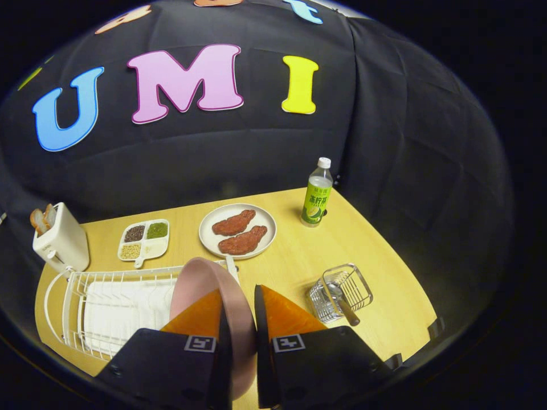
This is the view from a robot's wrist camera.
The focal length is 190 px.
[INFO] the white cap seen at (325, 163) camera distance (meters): 0.40
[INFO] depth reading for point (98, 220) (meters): 0.44
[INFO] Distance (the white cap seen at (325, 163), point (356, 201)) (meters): 0.60
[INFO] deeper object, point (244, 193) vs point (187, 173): point (244, 193)
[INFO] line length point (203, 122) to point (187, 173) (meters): 0.19
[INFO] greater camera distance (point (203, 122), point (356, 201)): point (356, 201)
